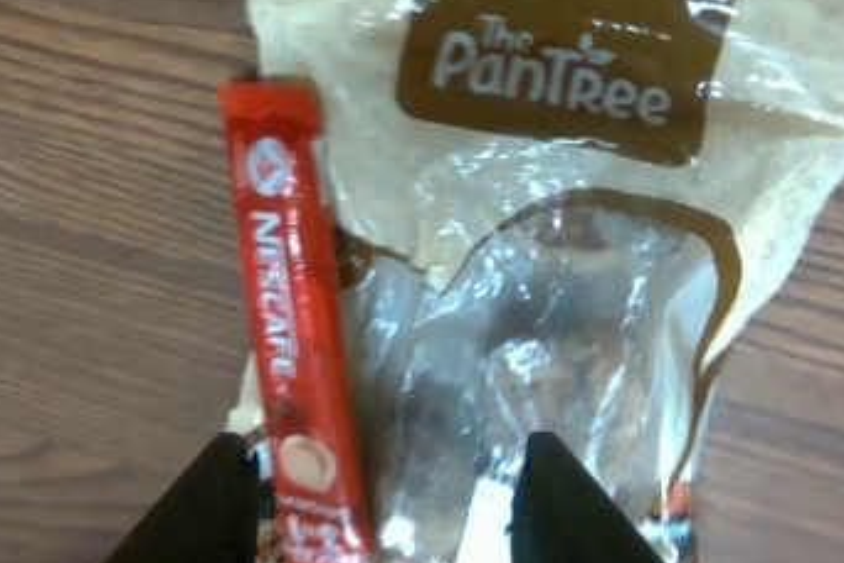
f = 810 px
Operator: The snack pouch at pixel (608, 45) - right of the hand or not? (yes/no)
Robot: Yes.
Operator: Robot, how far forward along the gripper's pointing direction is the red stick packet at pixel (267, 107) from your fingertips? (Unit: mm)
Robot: Moving straight along its axis, the tool tip reaches the level of the red stick packet at pixel (267, 107) after 125 millimeters.
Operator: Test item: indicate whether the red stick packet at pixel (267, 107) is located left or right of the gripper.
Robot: The side of the gripper that the red stick packet at pixel (267, 107) is on is the left.
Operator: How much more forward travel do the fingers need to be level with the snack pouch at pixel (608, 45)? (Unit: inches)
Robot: Ignoring sideways offset, the snack pouch at pixel (608, 45) is ahead of the fingertips along the approach axis by 4.2 inches.
